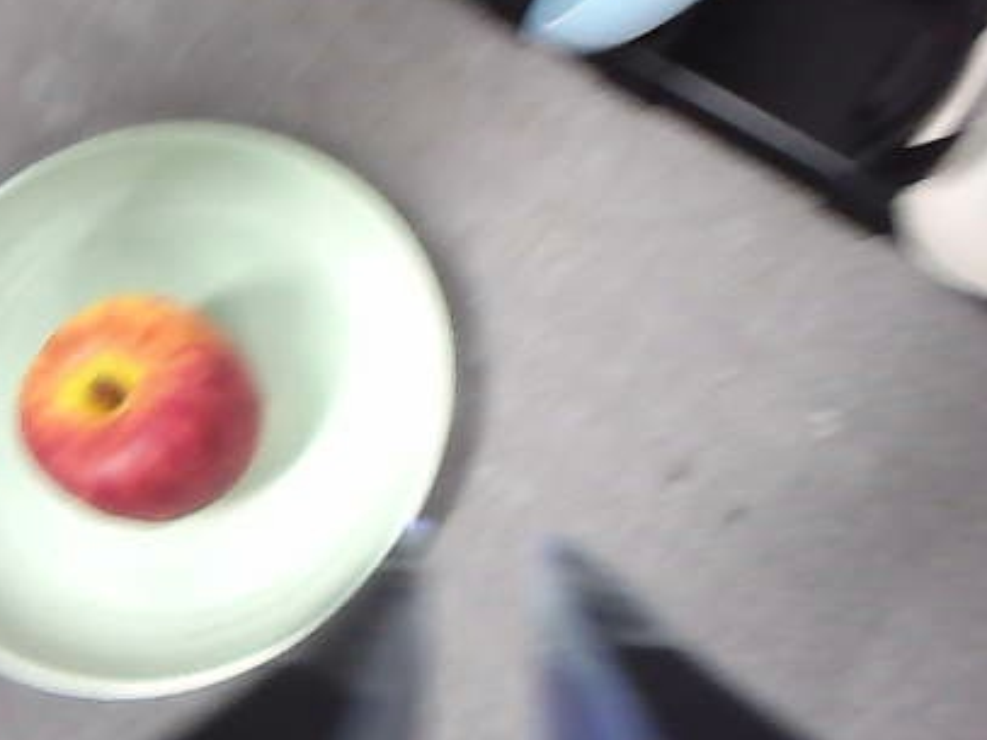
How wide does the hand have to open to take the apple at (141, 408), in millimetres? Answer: 72 mm
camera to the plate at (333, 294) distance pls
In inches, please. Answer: 16.0 in
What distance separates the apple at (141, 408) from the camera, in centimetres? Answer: 32.9 cm
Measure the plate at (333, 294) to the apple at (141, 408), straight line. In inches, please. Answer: 3.9 in
